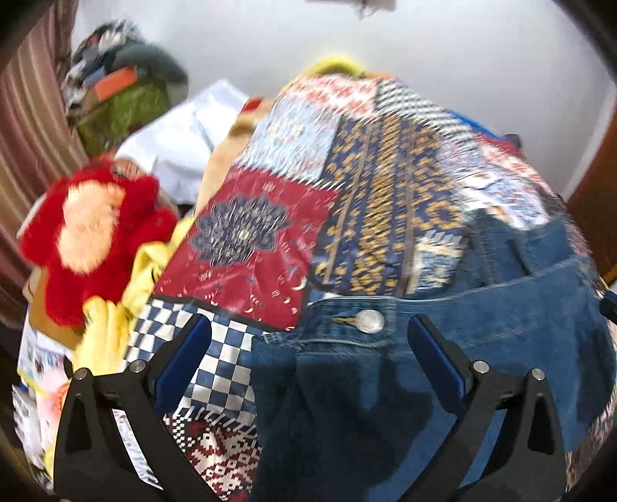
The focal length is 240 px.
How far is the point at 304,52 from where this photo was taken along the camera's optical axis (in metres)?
0.891

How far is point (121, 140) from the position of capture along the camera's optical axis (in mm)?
829

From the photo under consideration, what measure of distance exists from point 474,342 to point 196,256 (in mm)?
268

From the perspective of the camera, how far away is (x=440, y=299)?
6.73 inches

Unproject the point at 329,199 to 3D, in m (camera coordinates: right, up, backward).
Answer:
(0.025, 0.060, -0.289)

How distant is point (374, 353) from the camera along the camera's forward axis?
0.475 feet

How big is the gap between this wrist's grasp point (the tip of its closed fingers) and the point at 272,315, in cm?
7.6

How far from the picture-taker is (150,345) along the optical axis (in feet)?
0.489

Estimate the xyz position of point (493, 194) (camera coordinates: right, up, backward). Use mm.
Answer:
(248, 72, -243)

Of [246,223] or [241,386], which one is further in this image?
[246,223]

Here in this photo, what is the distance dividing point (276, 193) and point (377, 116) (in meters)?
0.239

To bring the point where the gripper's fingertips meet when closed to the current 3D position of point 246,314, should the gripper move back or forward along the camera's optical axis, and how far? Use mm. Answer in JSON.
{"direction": "forward", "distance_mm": 62}

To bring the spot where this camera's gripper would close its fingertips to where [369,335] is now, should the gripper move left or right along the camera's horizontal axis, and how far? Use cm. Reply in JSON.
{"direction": "right", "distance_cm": 4.0}

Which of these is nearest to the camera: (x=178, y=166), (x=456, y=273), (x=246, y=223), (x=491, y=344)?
(x=491, y=344)

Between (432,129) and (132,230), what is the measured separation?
20.84 inches

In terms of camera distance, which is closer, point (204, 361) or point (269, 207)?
point (204, 361)

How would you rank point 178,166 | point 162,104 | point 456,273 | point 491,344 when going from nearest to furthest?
point 491,344, point 456,273, point 178,166, point 162,104

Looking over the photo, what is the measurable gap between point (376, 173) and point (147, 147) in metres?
0.489

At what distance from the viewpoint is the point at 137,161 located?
14.12 inches

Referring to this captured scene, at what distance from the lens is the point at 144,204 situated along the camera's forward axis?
30.6 cm

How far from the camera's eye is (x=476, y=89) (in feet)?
2.753

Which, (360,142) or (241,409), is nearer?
(241,409)

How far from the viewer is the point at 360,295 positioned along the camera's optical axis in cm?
21.4

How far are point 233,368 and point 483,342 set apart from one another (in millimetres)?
203

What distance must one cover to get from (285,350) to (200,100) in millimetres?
707

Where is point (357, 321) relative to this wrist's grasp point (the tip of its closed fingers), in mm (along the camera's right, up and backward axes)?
(33, -15, -22)

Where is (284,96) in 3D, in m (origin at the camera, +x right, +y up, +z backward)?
(-0.045, 0.279, -0.371)
